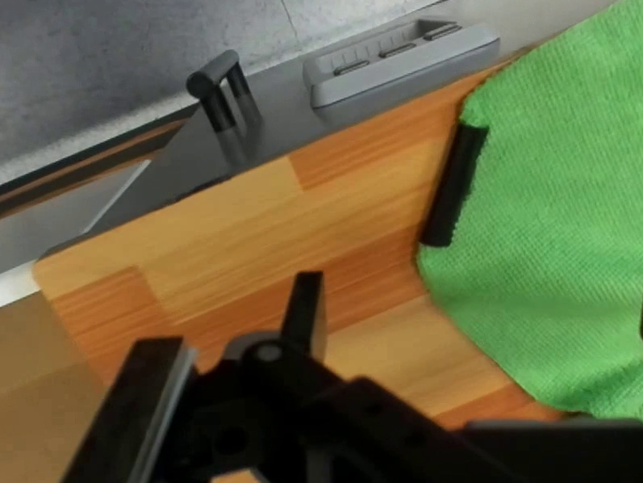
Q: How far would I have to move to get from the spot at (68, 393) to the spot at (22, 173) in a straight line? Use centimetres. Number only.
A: 54.5
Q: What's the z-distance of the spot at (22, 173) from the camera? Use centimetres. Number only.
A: 83.0
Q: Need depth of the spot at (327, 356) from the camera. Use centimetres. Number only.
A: 27.1
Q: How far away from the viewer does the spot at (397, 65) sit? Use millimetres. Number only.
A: 336
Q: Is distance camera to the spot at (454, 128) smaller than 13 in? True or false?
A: true
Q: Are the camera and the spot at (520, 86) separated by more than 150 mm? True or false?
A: true
